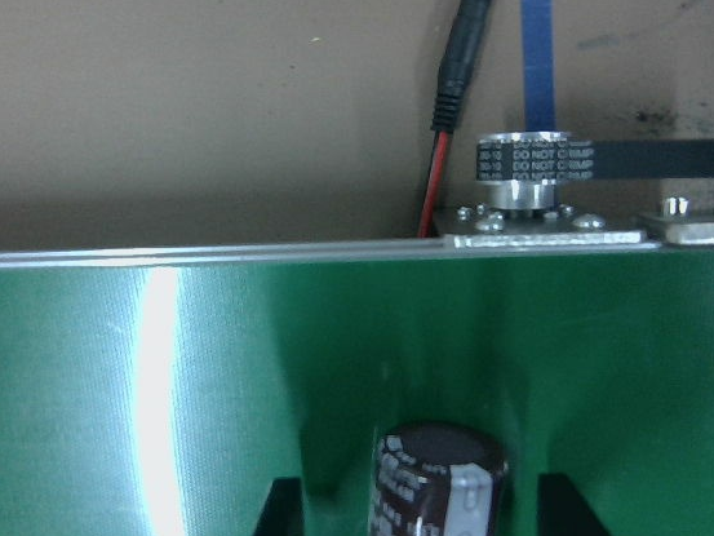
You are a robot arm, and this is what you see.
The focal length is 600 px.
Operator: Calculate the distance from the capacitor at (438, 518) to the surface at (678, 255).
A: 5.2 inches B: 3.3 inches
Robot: B
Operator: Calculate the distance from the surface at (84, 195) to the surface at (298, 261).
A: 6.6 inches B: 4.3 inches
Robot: B
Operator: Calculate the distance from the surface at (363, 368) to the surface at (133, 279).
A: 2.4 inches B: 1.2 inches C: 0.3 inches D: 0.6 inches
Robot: A
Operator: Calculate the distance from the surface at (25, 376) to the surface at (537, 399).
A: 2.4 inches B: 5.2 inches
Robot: B
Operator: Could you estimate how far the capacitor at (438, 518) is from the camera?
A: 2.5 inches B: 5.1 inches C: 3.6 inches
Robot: B
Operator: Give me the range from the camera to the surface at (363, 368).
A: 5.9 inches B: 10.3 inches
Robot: A
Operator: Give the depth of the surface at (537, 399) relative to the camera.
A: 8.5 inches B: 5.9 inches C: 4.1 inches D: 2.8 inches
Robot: B
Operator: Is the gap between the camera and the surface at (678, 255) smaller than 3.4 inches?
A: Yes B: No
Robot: B
